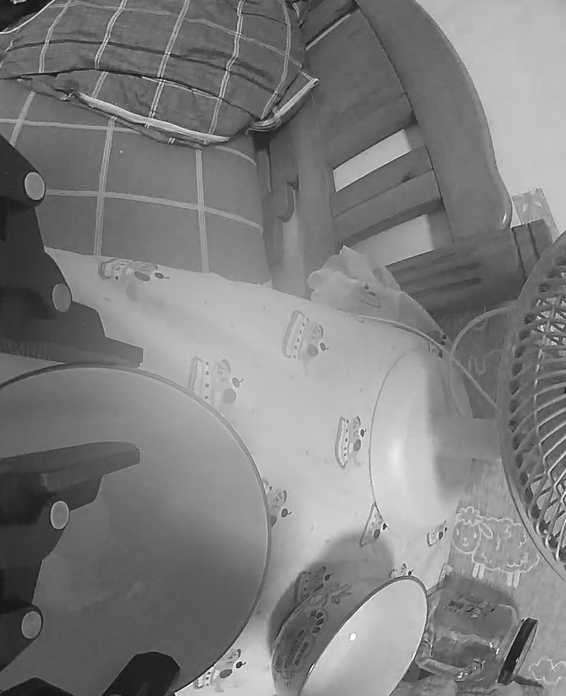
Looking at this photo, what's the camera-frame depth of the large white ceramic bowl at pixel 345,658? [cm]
19.8cm
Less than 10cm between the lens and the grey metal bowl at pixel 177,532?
No
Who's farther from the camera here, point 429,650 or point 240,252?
Point 240,252
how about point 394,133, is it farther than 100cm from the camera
No
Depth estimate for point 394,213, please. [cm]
47.3cm
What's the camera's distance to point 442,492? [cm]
30.5cm
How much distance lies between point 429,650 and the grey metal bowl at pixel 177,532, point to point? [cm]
33.1cm
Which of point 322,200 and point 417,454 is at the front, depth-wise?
Point 417,454
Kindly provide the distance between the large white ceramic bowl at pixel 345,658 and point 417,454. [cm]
17.3cm
